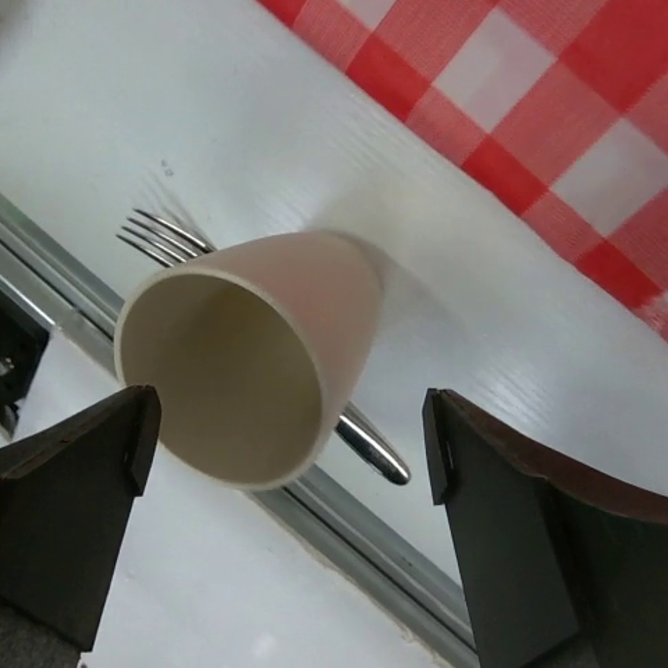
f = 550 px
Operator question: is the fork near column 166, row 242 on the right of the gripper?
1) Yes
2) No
2) No

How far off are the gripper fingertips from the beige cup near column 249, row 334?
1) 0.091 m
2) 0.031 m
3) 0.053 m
1) 0.091 m

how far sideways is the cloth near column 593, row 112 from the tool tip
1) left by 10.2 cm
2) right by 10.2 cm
2) right by 10.2 cm

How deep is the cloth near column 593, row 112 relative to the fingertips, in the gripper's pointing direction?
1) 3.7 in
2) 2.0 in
1) 3.7 in

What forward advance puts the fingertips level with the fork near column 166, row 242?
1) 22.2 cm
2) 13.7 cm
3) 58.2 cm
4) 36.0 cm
2) 13.7 cm

